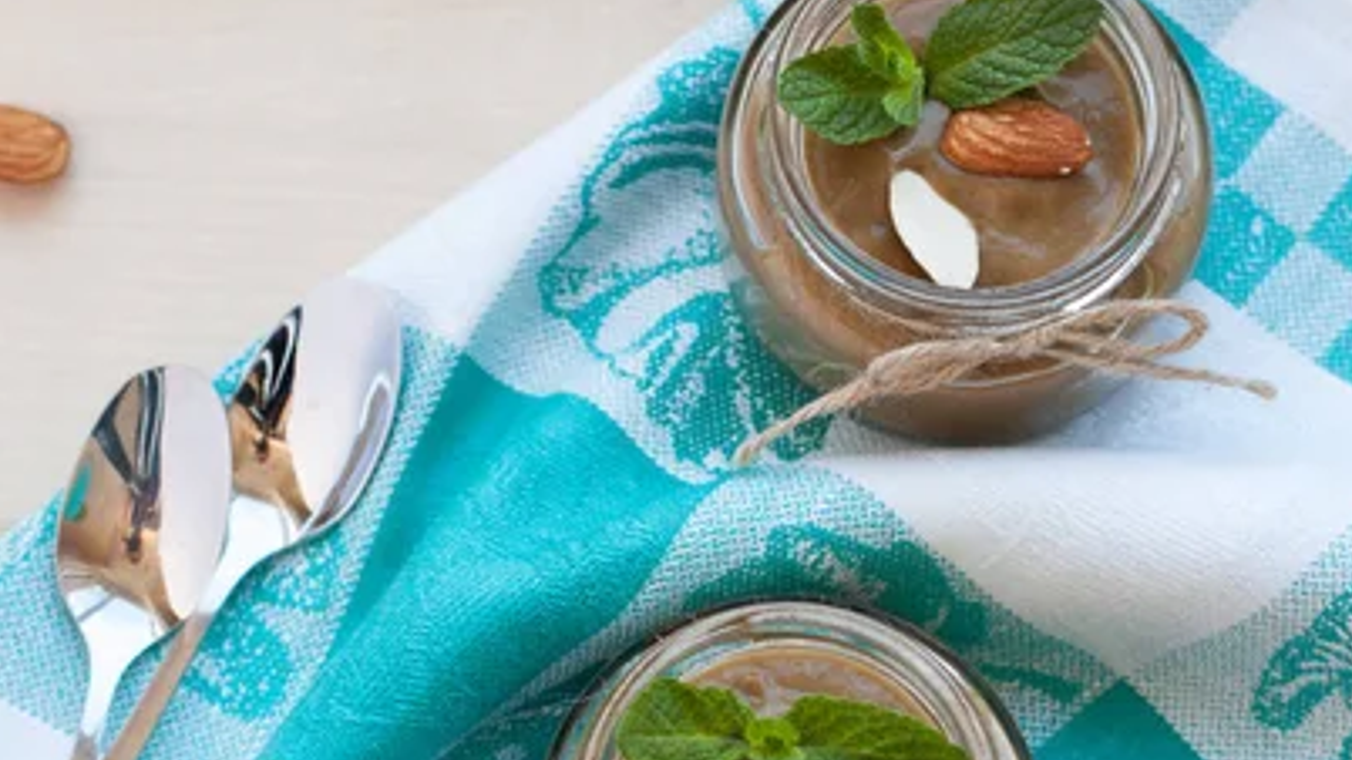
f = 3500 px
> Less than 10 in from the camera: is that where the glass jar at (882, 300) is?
no
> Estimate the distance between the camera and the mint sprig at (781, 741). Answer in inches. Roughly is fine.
19 in from the camera.
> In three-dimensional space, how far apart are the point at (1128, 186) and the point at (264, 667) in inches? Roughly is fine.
approx 6 in
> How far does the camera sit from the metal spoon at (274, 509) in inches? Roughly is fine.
The camera is 21 in from the metal spoon at (274, 509).
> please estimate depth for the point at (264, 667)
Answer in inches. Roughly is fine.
Looks like 21 in.
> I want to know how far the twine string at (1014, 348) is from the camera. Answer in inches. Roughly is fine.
Looks like 20 in.
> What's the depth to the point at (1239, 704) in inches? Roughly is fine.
Its depth is about 21 in.
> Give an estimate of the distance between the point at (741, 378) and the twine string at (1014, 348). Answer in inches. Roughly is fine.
About 2 in.
